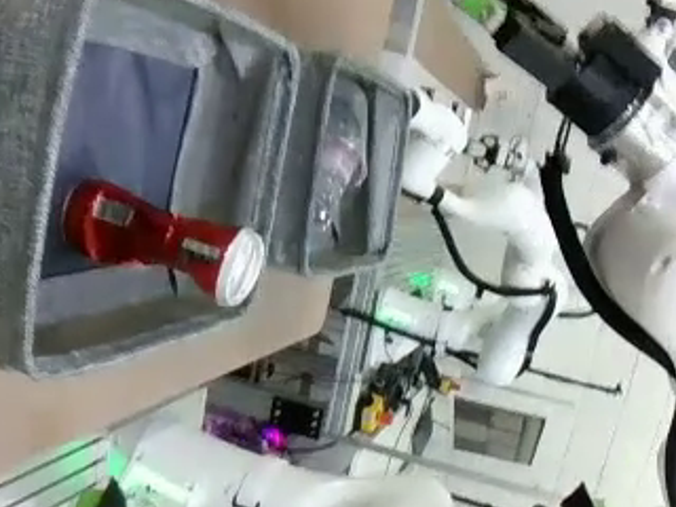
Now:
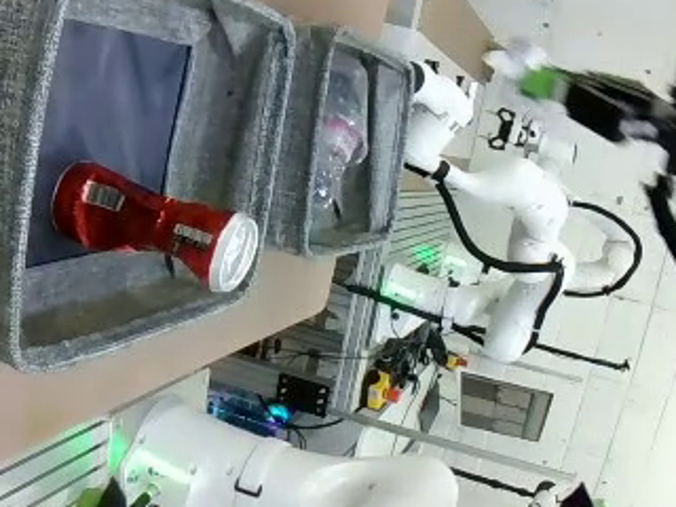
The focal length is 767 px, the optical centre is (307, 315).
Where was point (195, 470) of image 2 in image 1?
[192, 487]
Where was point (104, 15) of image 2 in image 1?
[116, 36]
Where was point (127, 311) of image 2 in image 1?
[134, 324]
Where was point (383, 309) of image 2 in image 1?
[377, 333]
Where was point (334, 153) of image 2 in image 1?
[333, 176]
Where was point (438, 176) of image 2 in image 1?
[433, 201]
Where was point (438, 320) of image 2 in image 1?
[431, 343]
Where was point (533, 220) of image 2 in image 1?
[526, 245]
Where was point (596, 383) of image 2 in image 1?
[589, 407]
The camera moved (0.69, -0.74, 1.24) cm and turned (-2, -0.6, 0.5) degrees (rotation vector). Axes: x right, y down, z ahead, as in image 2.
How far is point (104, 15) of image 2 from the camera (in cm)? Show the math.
In image 1: (116, 36)
Lens distortion: too large to triangulate
Depth ≈ 45.0 cm
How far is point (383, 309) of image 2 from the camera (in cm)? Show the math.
In image 1: (377, 333)
Lens distortion: small
Corrected for the turn = (377, 333) rotated by (2, 0.6, -0.5) degrees = (385, 306)
Shift in y = 306 - 309 = -3 px, too small to triangulate
Depth ≈ 204.6 cm
